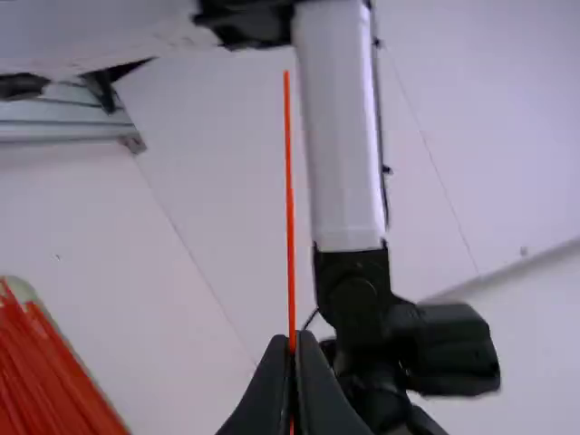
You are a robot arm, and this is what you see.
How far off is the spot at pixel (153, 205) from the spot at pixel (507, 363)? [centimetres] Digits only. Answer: 93.8
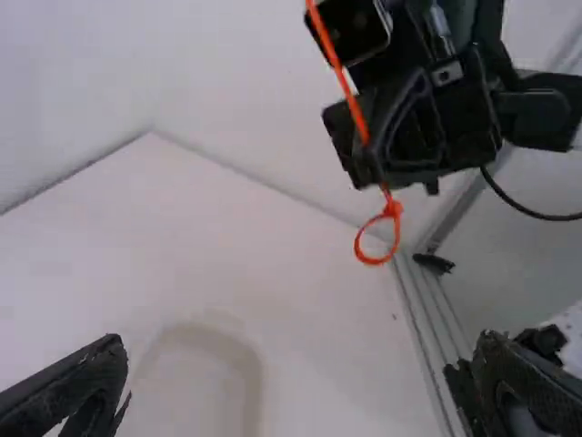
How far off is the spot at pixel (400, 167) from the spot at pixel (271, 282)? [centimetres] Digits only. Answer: 45.6
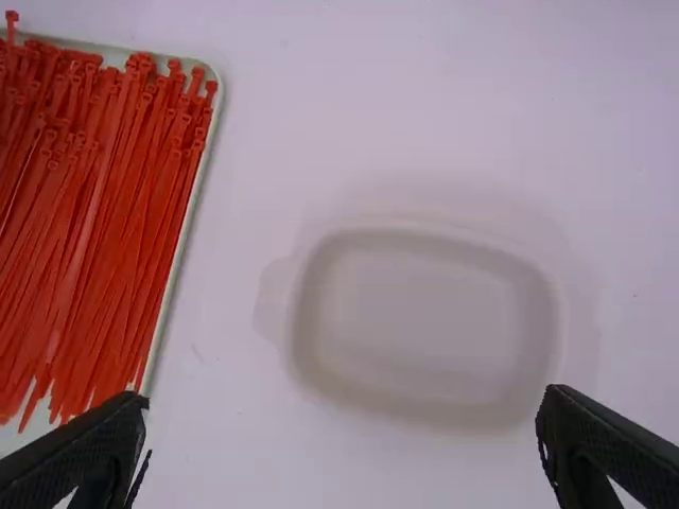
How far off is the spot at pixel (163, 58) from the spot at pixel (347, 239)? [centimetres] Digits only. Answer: 23.8
